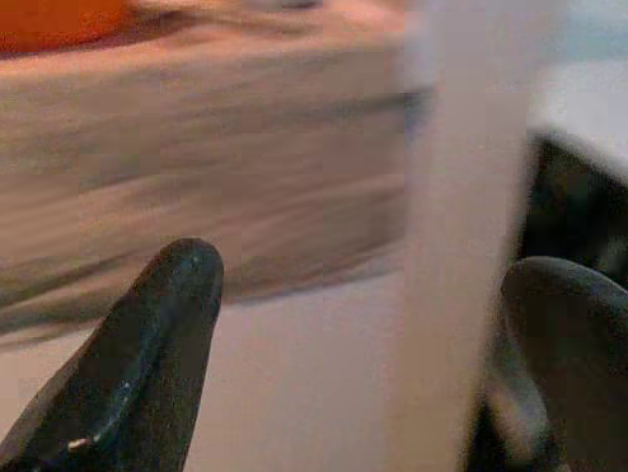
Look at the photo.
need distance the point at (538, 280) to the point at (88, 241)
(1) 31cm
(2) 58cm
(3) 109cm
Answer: 1
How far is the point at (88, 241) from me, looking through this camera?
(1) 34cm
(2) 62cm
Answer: 1
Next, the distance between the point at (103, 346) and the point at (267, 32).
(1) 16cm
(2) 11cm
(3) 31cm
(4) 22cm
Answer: 3
